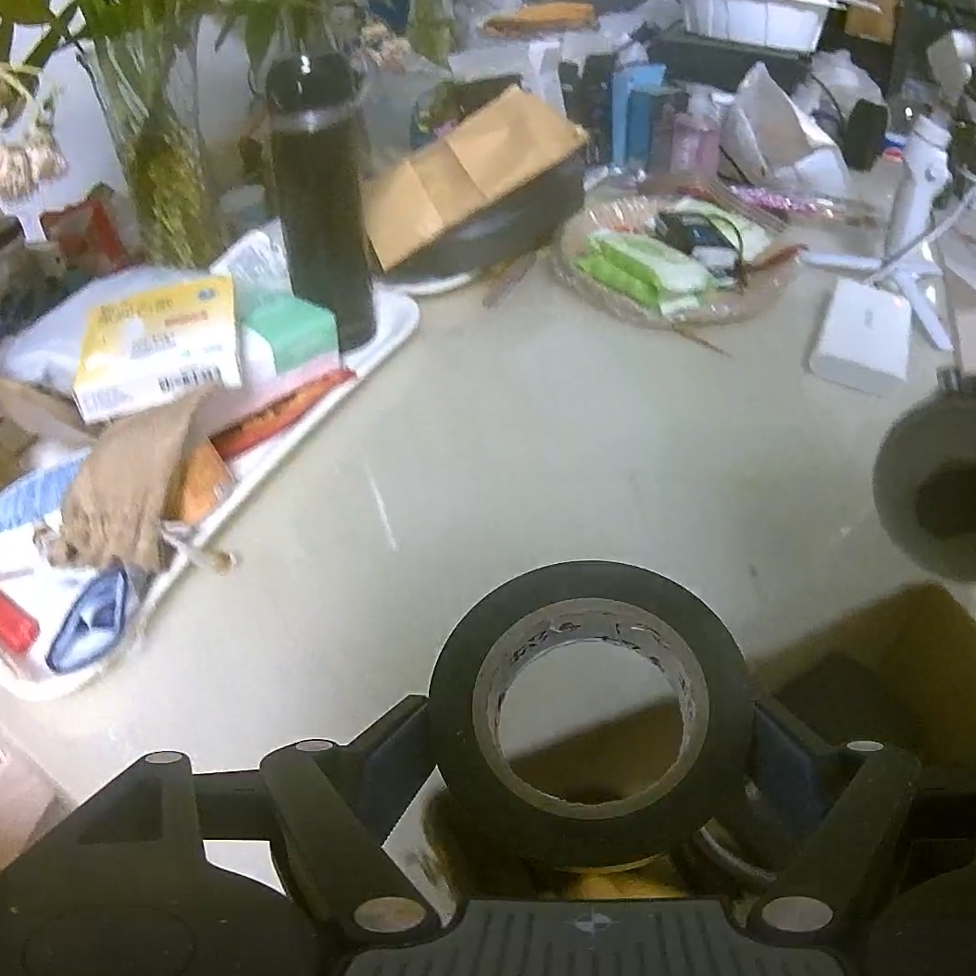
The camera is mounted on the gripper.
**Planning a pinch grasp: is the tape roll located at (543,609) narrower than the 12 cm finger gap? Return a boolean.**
true

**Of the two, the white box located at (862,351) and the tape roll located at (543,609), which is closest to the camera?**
the tape roll

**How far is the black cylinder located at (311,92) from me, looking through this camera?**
35.4 cm

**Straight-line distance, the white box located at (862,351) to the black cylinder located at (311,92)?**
45.6 cm

